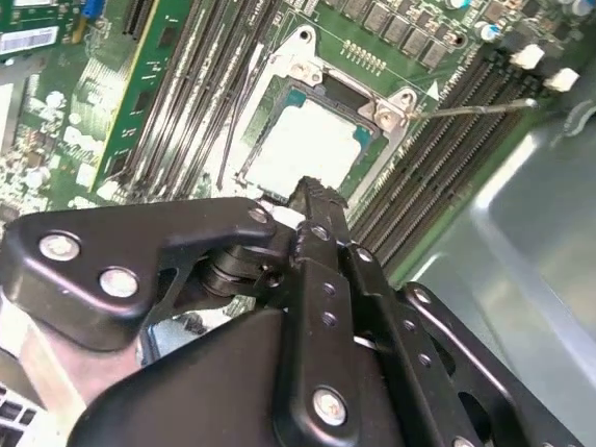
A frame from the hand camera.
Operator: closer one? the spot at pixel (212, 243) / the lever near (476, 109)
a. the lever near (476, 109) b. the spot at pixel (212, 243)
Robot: b. the spot at pixel (212, 243)
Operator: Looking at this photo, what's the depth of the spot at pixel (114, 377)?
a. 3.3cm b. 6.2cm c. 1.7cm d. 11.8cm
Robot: b. 6.2cm
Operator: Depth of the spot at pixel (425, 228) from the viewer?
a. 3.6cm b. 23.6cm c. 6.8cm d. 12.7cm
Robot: b. 23.6cm
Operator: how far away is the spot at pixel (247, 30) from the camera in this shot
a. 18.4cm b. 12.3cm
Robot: a. 18.4cm
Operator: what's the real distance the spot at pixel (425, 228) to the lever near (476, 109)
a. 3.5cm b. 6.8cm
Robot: b. 6.8cm
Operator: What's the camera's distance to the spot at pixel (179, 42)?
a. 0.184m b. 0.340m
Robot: a. 0.184m
